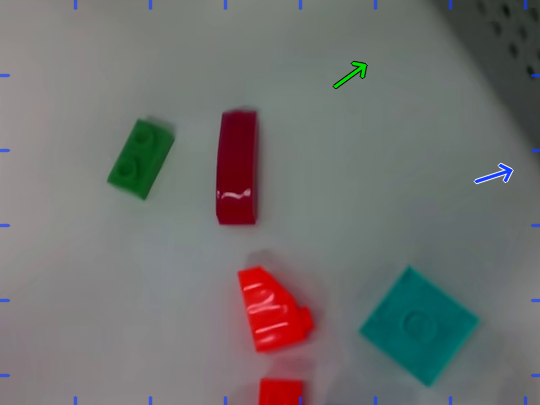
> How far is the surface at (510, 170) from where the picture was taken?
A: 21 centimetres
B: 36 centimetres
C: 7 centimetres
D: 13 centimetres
A
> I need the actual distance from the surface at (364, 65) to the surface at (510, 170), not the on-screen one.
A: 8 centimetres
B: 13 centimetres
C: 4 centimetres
A
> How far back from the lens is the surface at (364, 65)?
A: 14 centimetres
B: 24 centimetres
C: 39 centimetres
B
